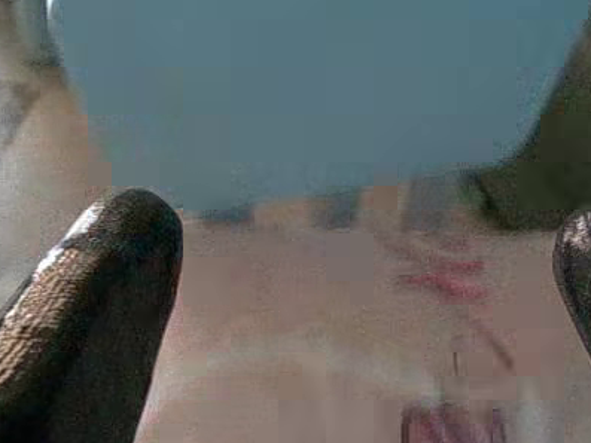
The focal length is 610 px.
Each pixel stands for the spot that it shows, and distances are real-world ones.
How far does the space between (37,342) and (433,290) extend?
0.37 meters

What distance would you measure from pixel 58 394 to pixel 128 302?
0.02 metres

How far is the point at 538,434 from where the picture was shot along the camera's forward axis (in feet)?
1.19

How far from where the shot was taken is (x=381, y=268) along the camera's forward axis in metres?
0.42

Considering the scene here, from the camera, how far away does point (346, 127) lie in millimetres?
410

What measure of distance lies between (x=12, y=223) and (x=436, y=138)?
767mm

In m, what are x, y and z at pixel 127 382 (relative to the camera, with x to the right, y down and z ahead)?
(-0.022, 0.021, 0.082)

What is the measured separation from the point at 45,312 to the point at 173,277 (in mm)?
33

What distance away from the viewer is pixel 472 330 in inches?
15.55

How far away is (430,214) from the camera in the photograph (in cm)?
51.3

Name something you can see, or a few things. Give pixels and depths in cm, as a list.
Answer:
- pillow (371,422): 34.3 cm

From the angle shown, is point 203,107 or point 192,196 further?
point 192,196

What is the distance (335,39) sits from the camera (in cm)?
35.5

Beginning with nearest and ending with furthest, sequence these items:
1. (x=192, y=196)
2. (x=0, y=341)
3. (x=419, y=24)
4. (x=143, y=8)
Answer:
(x=0, y=341)
(x=143, y=8)
(x=419, y=24)
(x=192, y=196)

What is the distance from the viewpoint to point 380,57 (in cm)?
37.4

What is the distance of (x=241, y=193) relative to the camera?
0.43m

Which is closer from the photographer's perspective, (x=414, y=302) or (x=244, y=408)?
(x=244, y=408)

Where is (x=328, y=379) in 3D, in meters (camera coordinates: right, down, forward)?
(0.020, 0.091, 0.353)
